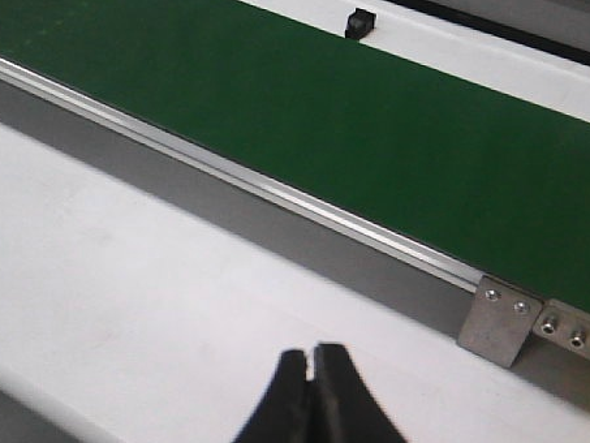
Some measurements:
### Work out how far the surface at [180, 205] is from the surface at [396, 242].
Approximately 17.3 cm.

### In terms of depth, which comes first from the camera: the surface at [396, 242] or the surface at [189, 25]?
The surface at [396, 242].

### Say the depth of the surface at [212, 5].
Approximately 49.5 cm.

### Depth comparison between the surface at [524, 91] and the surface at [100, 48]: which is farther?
The surface at [524, 91].

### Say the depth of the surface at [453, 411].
Approximately 35.8 cm.

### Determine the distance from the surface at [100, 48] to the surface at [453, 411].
Approximately 33.5 cm.

